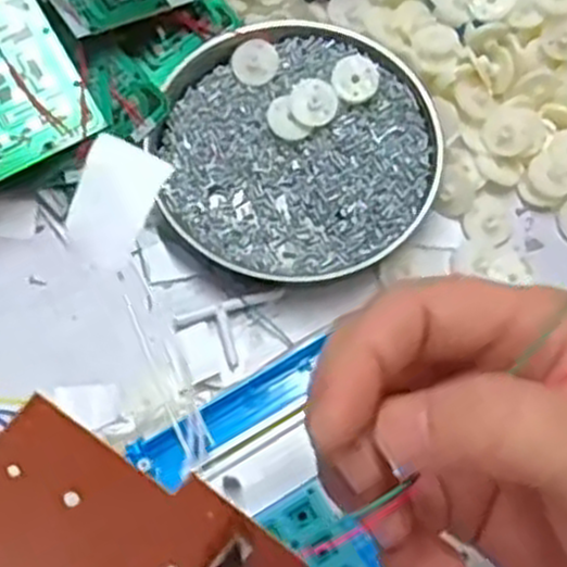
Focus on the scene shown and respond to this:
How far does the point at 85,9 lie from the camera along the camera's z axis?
38.8 centimetres

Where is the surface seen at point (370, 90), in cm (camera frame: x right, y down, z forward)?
(4.3, -9.4, 41.8)

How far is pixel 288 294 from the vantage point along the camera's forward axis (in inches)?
15.69

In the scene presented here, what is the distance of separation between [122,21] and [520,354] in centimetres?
26.5

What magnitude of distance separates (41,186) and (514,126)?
22.6 cm

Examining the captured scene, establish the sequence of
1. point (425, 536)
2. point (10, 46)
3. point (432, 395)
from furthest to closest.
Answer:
point (10, 46), point (425, 536), point (432, 395)

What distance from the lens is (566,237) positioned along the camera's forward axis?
41.0 cm

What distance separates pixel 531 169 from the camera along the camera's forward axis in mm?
416

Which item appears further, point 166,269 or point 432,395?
point 166,269

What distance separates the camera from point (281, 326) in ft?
1.29

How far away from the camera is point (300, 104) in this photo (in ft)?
1.35

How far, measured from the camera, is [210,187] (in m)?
0.42

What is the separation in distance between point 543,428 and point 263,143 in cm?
26.7

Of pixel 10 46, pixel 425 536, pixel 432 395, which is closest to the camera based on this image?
pixel 432 395

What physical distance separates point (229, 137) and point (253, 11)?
0.07m

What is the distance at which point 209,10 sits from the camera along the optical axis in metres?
0.43

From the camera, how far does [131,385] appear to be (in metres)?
0.38

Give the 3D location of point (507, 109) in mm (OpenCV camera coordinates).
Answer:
(109, -85, 414)

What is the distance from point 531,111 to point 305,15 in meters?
0.12

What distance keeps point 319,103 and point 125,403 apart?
16.6cm

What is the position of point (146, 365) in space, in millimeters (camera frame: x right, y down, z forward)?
(-61, 36, 386)

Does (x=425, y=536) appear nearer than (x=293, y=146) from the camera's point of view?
Yes

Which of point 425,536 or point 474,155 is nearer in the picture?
point 425,536
